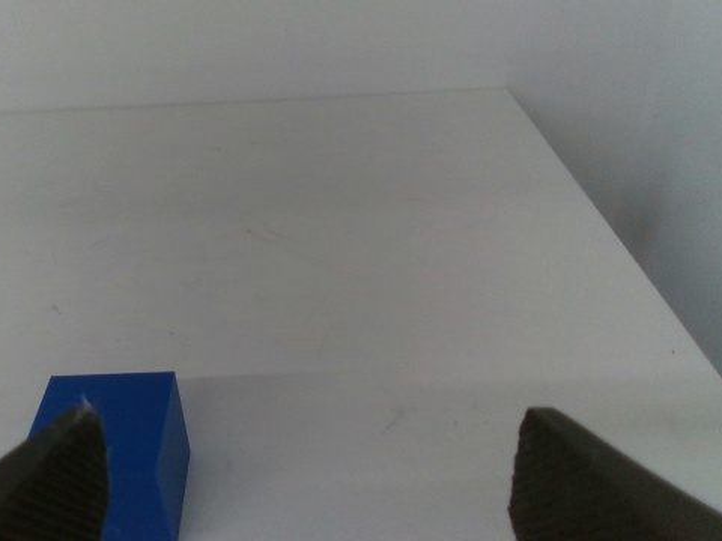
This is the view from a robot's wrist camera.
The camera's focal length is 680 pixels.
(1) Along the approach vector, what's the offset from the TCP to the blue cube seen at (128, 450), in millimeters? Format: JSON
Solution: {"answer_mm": 111}
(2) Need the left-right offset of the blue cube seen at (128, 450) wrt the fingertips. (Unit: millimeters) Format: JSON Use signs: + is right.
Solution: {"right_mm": -61}
